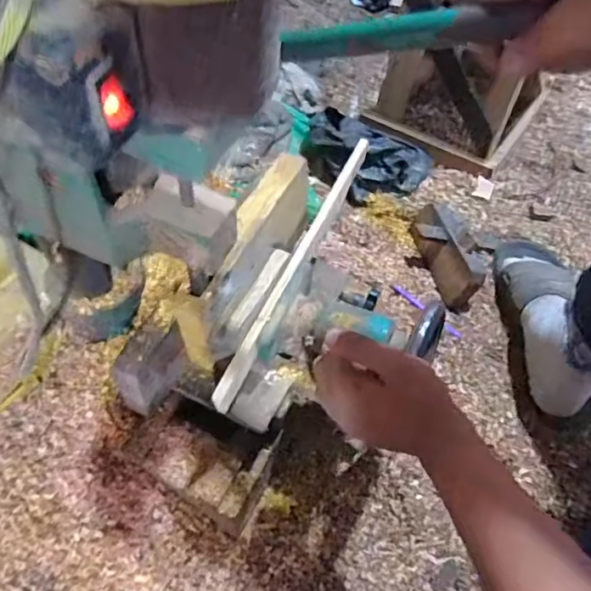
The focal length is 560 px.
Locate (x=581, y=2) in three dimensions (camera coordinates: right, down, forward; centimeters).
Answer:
(13.1, -13.5, 25.6)

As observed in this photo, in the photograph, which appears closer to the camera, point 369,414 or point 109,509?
point 369,414

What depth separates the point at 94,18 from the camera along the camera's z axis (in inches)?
8.39

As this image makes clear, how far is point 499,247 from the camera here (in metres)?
0.89

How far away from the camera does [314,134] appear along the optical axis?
915 millimetres

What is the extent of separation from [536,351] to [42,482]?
61.0 centimetres

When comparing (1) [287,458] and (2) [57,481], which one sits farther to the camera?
(1) [287,458]

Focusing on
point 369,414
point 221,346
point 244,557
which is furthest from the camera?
point 244,557

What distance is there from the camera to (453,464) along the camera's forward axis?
40.0cm

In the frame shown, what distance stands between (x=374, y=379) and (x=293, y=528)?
295mm

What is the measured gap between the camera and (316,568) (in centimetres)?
63.5

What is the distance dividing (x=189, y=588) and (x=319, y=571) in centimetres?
14.6

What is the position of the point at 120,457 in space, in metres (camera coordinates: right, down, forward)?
(-0.183, 0.169, 0.581)

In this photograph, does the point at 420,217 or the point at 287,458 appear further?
the point at 420,217

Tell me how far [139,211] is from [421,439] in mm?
265

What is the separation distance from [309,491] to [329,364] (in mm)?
278

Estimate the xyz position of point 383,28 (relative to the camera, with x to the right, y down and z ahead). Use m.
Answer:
(0.053, -0.162, 0.339)

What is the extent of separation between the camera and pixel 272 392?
1.846 ft

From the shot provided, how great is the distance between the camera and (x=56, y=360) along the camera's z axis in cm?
62.7

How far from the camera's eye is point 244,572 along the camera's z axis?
617 millimetres

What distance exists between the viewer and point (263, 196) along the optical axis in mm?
554

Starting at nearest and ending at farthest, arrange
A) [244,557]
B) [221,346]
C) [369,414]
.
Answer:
1. [369,414]
2. [221,346]
3. [244,557]

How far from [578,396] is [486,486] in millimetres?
392
